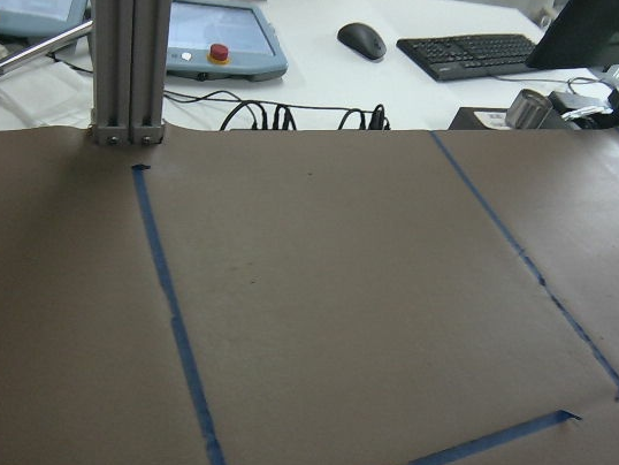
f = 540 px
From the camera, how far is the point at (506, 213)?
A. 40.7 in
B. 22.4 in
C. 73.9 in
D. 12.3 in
B.
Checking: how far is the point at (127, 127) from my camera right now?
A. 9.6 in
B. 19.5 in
B.
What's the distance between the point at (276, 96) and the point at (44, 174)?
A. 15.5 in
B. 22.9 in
A.
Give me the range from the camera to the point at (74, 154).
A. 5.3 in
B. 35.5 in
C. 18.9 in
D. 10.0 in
C.
